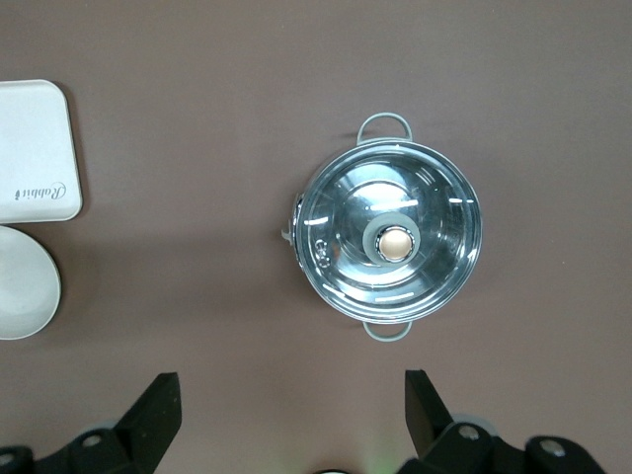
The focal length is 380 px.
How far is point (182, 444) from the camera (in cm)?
70.3
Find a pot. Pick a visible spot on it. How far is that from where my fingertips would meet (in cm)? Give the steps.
Where the fingertips would meet: at (293, 377), depth ≈ 16.4 cm
Pot: at (387, 242), depth ≈ 45.4 cm
Ahead = object depth − fingertip depth = 45.4 − 16.4 = 29.0 cm
Right of the fingertips ≈ 9.3 cm
Down from the fingertips ≈ -5.5 cm
Distance = √(ahead² + right² + down²) = √(29.0² + 9.3² + (-5.5)²) = 30.9 cm
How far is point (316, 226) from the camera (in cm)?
54.6
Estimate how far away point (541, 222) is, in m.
0.618
